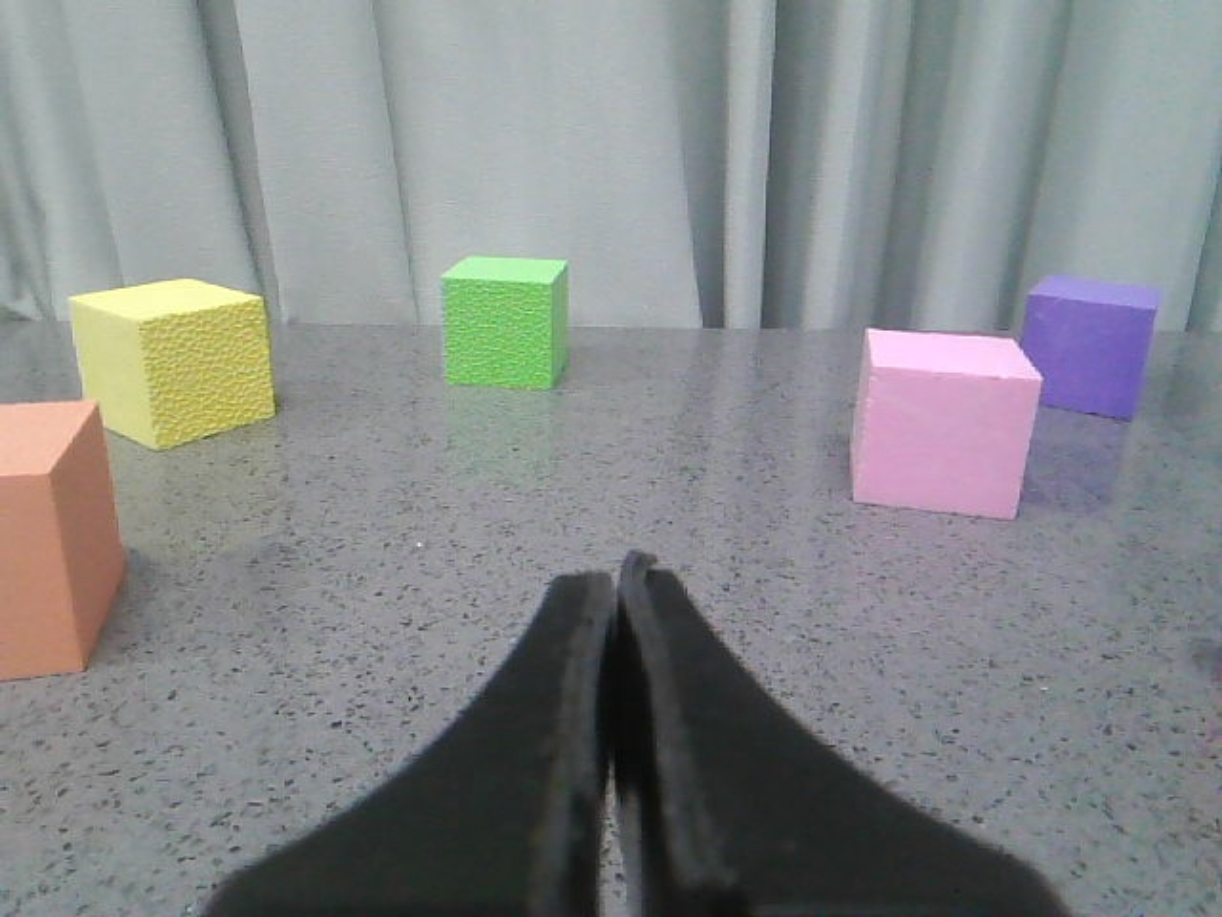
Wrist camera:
Left or right: which way does the dark purple cube at [1089, 329] travel to reach the green cube at [506, 304] in this shot?
left
Hey, quick question: would the green cube at [506, 304] be too wide for the gripper if the fingers open to 6 in? Return a boolean.
false
In terms of the image's left and right, which way does the green cube at [506, 304] go to reach the orange cube at [62, 553]?
left
Moving the orange cube at [62, 553] toward the dark purple cube at [1089, 329]: up or down, as seen in the picture?
up
Which direction, right or left, would a robot push the dark purple cube at [1089, 329] to get it to the yellow cube at [172, 352]?
left
